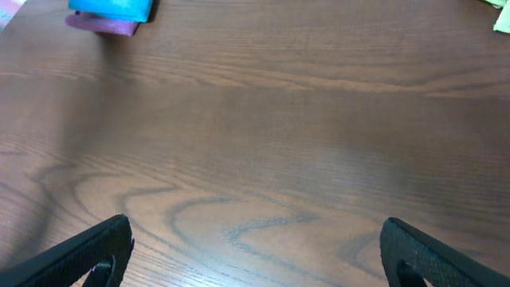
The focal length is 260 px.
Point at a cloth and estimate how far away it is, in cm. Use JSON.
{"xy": [85, 21], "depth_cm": 55.7}
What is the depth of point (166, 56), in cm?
50.3
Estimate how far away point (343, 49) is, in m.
0.40
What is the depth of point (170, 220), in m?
0.36
